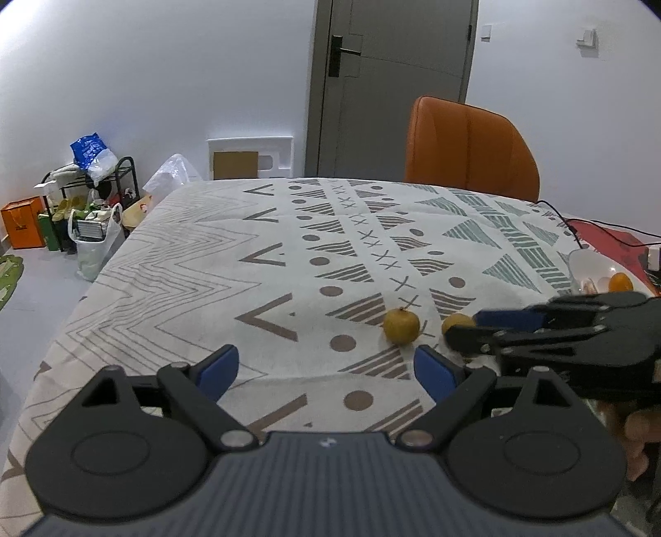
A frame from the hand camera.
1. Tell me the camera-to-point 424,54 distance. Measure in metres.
1.29
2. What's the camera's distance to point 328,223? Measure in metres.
0.35
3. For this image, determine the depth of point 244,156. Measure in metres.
1.49
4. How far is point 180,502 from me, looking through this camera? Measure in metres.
0.04
